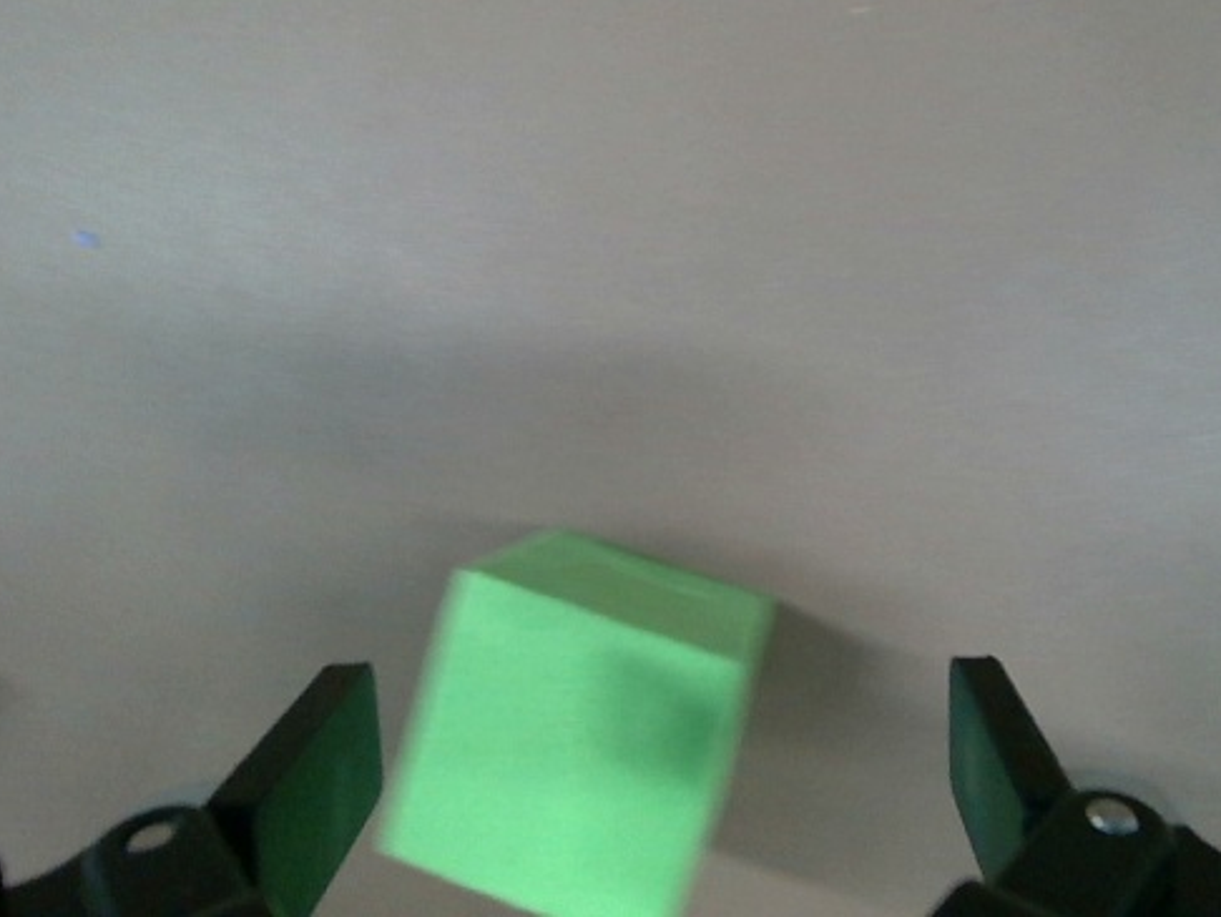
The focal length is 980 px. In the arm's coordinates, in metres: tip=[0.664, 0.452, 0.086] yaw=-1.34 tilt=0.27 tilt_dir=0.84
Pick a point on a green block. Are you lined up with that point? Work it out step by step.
Green block: pixel (586, 677)
Going straight down, the gripper lands at: (706, 623)
Error right in the image ≈ -0.021 m
Error up in the image ≈ -0.008 m
Image right, in the arm's axes = (cos(yaw), sin(yaw)) = (cos(-1.34), sin(-1.34)) = (0.229, -0.973)
Image up, in the arm's axes = (-sin(yaw), cos(yaw)) = (0.973, 0.229)
Move = error right × image right + error up × image up = -0.021 × (0.229, -0.973) + (-0.008) × (0.973, 0.229) = (-0.013, 0.019) m
New position = tip + move = (0.664, 0.452) + (-0.013, 0.019) = (0.651, 0.471) m
Length of the move = √((-0.013)² + 0.019²) = 0.023 m
Lined up (within 0.02 m)? 0.023 ≥ 0.02, so no
